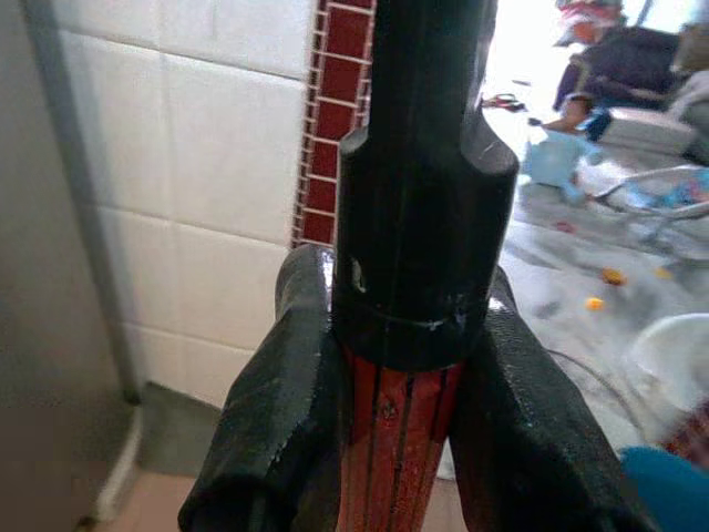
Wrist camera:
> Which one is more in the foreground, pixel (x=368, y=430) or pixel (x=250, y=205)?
Pixel (x=368, y=430).
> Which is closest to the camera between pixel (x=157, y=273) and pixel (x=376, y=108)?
Pixel (x=376, y=108).
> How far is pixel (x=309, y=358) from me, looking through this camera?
61 mm.
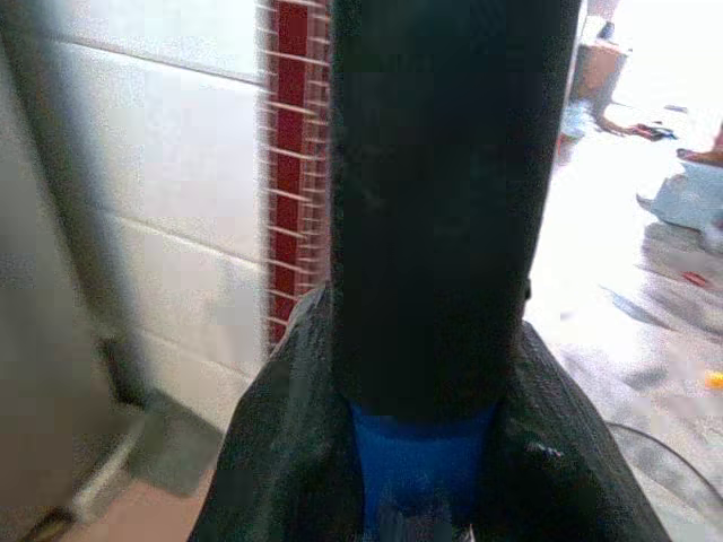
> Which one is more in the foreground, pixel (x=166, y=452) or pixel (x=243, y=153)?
Pixel (x=243, y=153).
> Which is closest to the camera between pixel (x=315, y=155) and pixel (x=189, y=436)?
Pixel (x=315, y=155).
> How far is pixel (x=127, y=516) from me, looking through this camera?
796 mm.
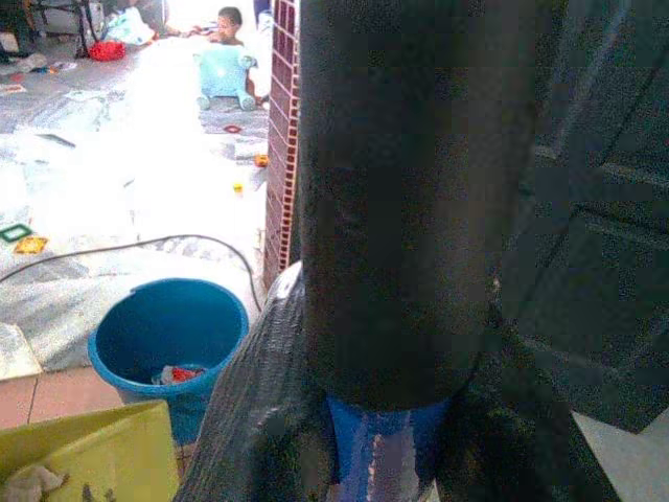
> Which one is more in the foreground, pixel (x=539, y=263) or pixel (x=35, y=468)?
Pixel (x=35, y=468).
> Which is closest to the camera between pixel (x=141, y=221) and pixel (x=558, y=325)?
Pixel (x=558, y=325).
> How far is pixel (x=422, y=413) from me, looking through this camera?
60 mm.
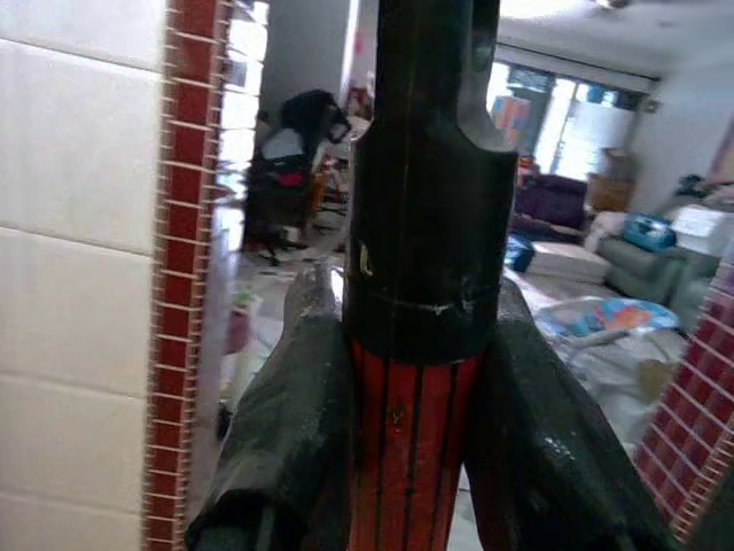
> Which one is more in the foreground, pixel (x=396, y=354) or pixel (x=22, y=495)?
Pixel (x=396, y=354).
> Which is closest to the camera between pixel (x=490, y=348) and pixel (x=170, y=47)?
Pixel (x=490, y=348).
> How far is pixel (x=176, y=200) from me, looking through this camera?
577 mm.
